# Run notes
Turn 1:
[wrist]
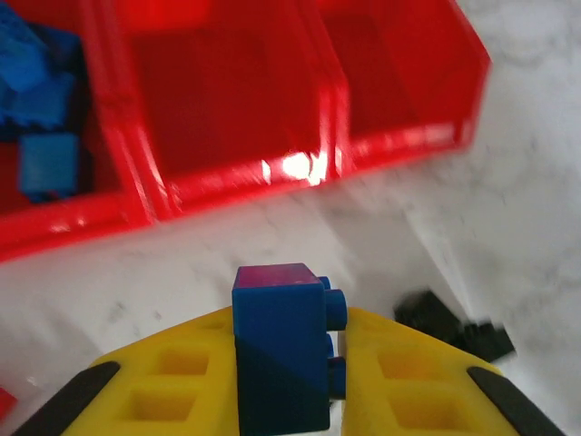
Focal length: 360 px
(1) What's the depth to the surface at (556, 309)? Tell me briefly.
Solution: 0.279 m.
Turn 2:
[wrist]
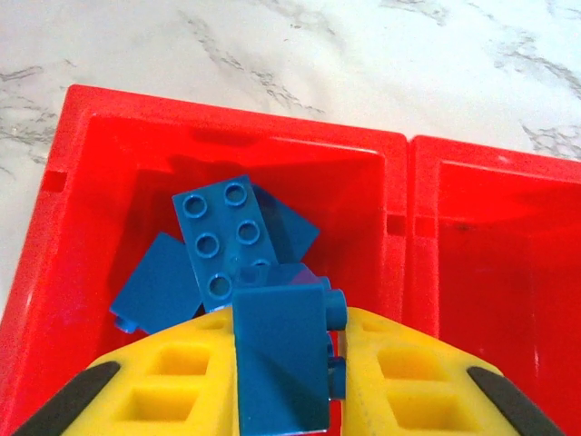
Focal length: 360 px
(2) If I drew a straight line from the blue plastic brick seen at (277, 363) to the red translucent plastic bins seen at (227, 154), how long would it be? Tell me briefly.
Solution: ~0.086 m
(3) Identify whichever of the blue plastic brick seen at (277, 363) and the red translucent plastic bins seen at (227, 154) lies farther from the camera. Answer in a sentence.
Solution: My answer is the red translucent plastic bins.
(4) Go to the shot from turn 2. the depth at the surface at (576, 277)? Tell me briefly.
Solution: 0.175 m, roughly.
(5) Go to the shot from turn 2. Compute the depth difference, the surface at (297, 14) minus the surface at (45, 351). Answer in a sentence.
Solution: That's about 0.120 m.
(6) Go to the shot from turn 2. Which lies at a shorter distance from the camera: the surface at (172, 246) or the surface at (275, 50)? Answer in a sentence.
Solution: The nearer one is the surface at (172, 246).
